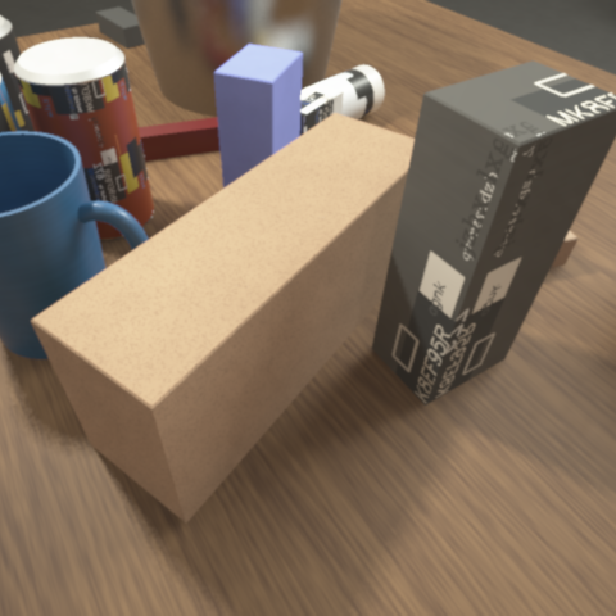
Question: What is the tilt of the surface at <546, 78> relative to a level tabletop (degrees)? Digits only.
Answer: 0

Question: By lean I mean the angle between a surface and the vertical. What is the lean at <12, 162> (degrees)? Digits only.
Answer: 3

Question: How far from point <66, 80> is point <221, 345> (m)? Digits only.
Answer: 0.207

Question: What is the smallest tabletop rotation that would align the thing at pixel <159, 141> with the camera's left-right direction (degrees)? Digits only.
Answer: 19

